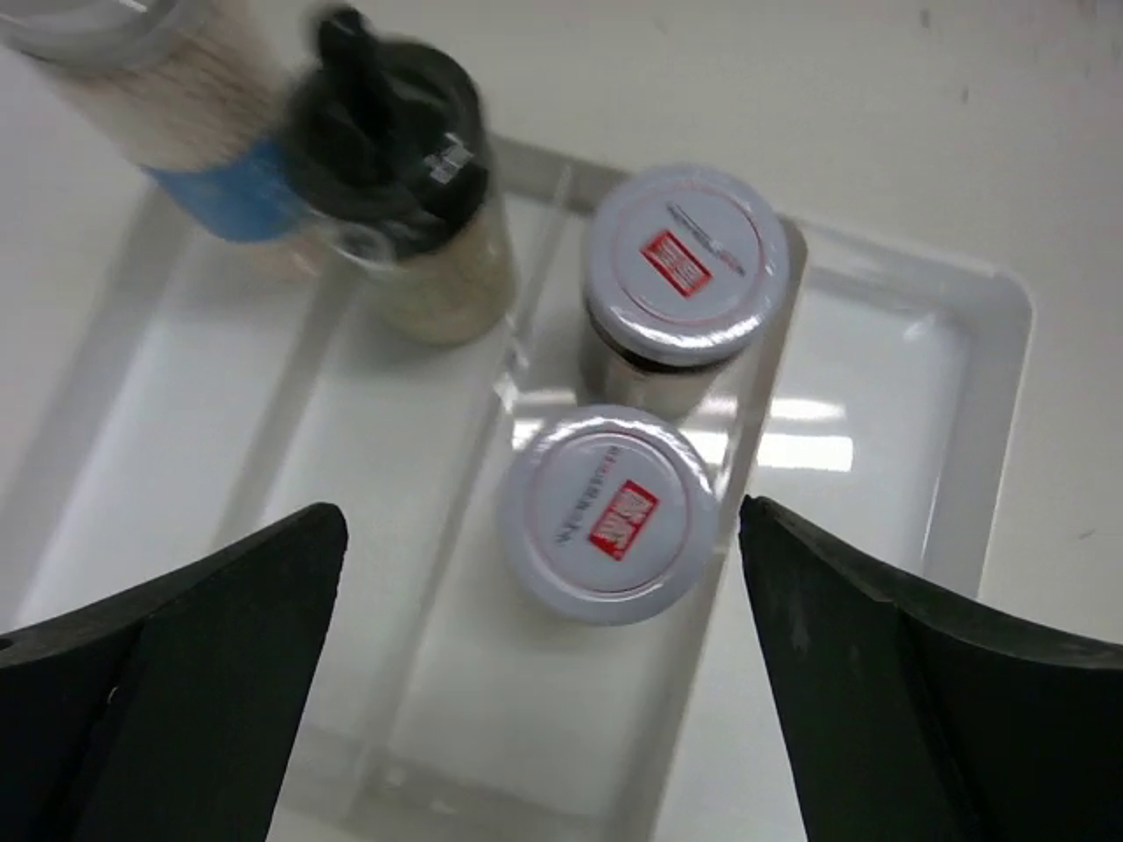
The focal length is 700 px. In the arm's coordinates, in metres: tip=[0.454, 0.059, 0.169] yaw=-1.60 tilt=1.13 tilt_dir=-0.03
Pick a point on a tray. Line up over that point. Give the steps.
Tray: at (983, 402)
Spot straight below the gripper: (546, 534)
Offset right in the picture ≈ 0.178 m
Offset up in the picture ≈ 0.060 m
Picture right, in the arm's axes = (cos(yaw), sin(yaw)) = (cos(-1.60), sin(-1.60)) = (-0.029, -1.000)
Picture up, in the arm's axes = (-sin(yaw), cos(yaw)) = (1.000, -0.029)
Move = offset right · picture right + offset up · picture up = 0.178 · (-0.029, -1.000) + 0.060 · (1.000, -0.029) = (0.055, -0.180) m
Goal = tip + move = (0.454, 0.059) + (0.055, -0.180) = (0.509, -0.121) m
Distance to move = √(0.055² + (-0.180)²) = 0.188 m
Lined up to begin with (within 0.02 m)? 0.188 ≥ 0.02, so no
